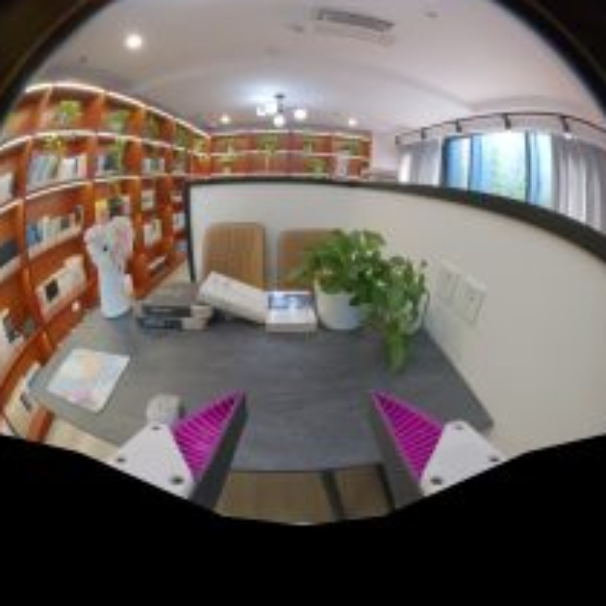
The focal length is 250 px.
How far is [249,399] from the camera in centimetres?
47.6

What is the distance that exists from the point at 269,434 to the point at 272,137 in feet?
16.471

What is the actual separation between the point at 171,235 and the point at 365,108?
3.237 m

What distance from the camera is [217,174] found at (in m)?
4.321

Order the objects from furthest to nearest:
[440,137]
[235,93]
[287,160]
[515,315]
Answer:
[287,160]
[440,137]
[235,93]
[515,315]

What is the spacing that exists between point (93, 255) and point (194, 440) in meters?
0.802

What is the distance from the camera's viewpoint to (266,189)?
1.532 metres

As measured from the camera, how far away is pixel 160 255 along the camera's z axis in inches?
122.72

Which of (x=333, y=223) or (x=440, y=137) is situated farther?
(x=440, y=137)

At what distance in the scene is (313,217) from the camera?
1631 millimetres

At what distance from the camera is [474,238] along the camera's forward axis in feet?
1.607

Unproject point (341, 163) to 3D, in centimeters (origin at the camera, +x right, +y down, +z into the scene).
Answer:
(26.9, -96.4, 154.1)

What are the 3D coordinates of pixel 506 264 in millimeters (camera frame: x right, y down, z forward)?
(421, -77, 388)

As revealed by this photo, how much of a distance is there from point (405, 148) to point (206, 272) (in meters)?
4.396

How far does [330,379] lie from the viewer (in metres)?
0.542

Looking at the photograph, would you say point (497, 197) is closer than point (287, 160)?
Yes

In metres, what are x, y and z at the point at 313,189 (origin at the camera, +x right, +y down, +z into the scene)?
(0.067, -0.751, 1.549)

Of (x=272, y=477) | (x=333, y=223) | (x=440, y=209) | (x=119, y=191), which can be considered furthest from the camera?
(x=119, y=191)

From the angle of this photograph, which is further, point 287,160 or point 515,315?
point 287,160

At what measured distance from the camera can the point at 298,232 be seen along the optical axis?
131.2cm

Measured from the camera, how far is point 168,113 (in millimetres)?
2197

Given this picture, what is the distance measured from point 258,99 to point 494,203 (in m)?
3.347

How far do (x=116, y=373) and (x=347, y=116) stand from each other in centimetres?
426.4
